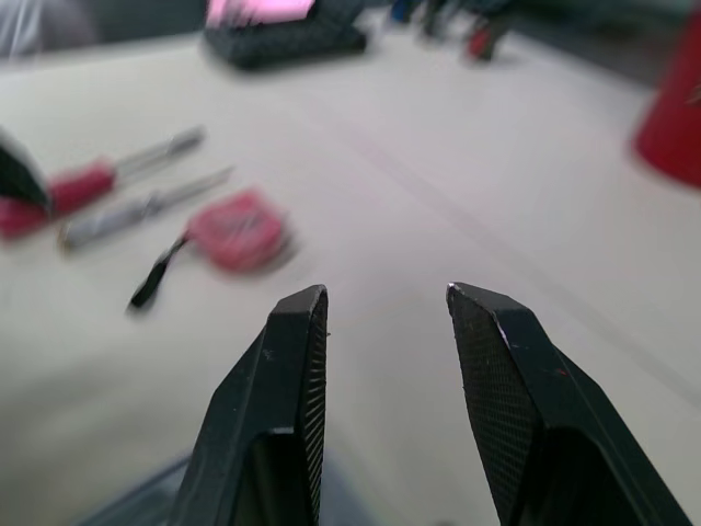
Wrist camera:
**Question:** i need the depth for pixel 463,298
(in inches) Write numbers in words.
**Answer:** three inches

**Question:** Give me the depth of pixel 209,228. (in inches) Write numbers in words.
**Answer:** eleven inches

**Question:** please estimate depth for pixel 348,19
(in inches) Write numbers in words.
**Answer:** twenty-two inches

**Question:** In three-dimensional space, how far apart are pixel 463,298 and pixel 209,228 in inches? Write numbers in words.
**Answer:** nine inches

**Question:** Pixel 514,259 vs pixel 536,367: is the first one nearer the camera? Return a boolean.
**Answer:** false

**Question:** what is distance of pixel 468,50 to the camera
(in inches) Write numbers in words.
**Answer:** twenty-two inches

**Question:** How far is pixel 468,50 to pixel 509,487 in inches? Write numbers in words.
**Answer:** twenty-four inches

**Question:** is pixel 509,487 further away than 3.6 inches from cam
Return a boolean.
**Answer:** false

